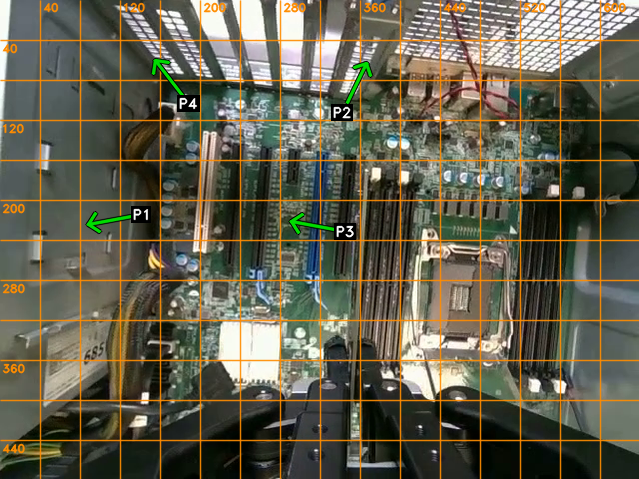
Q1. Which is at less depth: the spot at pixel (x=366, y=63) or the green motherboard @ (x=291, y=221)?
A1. spot at pixel (x=366, y=63)

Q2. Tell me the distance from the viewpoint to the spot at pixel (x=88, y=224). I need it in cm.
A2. 21

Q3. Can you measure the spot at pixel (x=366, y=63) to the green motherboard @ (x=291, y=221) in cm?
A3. 12

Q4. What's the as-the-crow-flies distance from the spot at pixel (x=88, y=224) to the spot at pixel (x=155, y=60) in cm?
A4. 12

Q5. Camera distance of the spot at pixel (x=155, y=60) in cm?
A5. 25

